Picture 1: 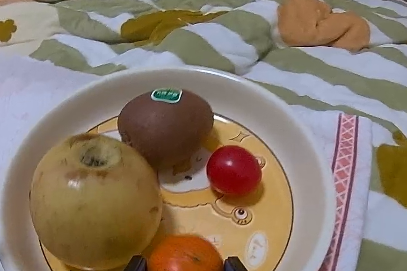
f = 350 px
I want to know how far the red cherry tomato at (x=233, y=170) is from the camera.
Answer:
203 millimeters or so.
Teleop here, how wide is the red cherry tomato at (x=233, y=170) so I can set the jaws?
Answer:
32 millimeters
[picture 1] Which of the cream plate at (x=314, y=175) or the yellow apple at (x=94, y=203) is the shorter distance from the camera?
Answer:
Looks like the yellow apple.
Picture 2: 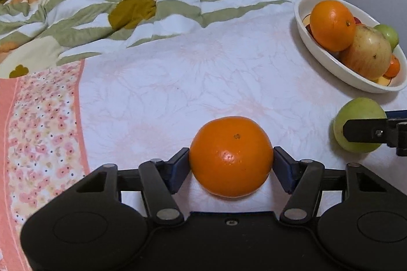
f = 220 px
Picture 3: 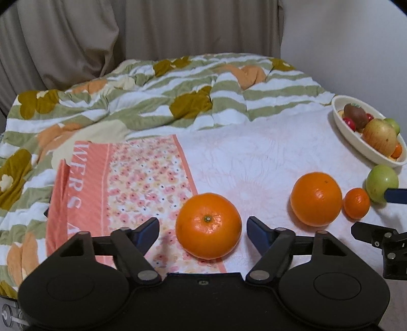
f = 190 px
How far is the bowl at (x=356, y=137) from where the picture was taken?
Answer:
Around 218 millimeters.
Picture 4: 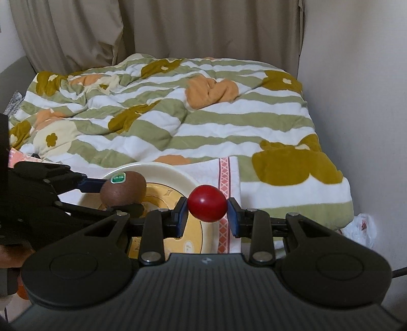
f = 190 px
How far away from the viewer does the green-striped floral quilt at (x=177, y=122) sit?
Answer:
Close to 655 millimeters.
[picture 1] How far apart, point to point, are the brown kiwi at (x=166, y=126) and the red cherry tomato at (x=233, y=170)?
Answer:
Estimated: 47 millimeters.
